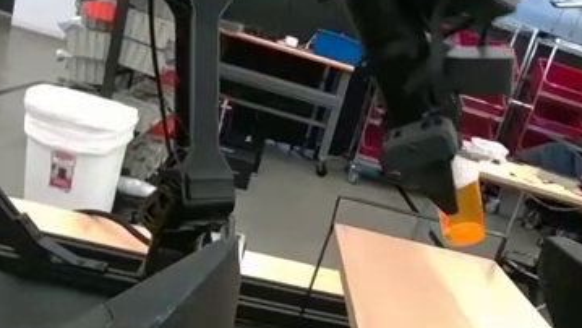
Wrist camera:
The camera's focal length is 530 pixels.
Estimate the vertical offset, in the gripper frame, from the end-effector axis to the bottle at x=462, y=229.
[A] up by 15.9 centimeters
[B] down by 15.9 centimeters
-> B
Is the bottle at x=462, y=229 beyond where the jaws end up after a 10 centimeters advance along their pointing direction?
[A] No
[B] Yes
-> B
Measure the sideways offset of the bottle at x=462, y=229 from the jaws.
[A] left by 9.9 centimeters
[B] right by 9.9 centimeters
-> B
